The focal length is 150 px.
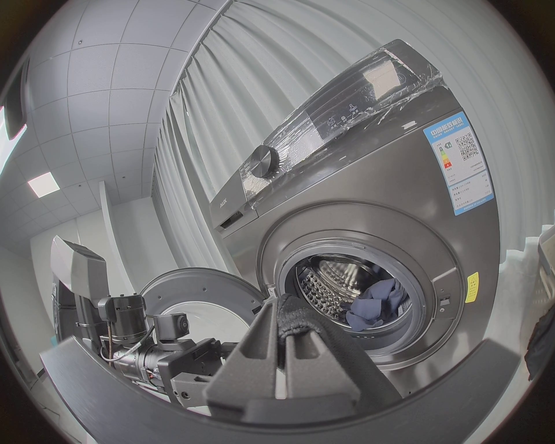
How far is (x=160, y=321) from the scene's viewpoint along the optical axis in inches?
4.95

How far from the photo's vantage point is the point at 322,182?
213mm

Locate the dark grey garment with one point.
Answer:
(347, 358)

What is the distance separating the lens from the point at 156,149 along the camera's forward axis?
2084 millimetres

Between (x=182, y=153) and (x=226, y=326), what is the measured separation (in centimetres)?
172.1

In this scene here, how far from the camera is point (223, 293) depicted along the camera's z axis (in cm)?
34.6

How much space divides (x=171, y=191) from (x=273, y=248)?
2121 mm

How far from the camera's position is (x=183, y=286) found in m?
0.32

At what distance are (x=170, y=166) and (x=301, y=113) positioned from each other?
2123 millimetres

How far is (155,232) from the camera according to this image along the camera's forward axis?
311.1 centimetres

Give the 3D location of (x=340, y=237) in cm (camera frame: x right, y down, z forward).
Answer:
(10.2, 2.6, 23.5)

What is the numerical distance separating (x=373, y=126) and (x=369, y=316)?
0.45 metres

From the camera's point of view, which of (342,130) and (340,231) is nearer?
(342,130)

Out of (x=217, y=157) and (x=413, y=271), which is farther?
(x=217, y=157)

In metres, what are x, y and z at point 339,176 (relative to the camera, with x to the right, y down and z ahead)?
(0.084, -0.063, 0.195)

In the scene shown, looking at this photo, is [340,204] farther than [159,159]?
No

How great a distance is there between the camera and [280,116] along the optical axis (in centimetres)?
76.4

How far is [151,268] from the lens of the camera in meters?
2.74
